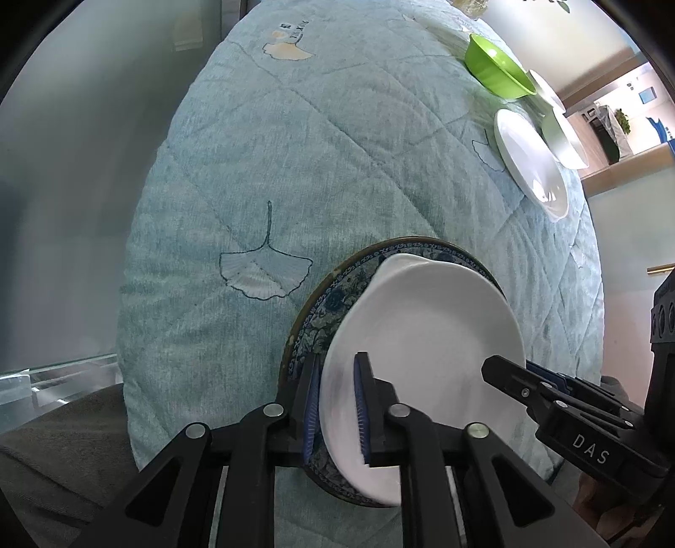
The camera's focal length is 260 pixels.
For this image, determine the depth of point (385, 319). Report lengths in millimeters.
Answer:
Approximately 132 millimeters.
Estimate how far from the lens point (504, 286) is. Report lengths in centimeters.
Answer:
Approximately 18.6 centimeters.
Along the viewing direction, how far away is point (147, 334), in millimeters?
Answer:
Approximately 115 millimeters.
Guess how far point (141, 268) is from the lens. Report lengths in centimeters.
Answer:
Approximately 11.7 centimeters.
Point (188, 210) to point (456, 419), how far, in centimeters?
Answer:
Approximately 21.5 centimeters.
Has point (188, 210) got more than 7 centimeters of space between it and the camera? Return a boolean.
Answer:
True
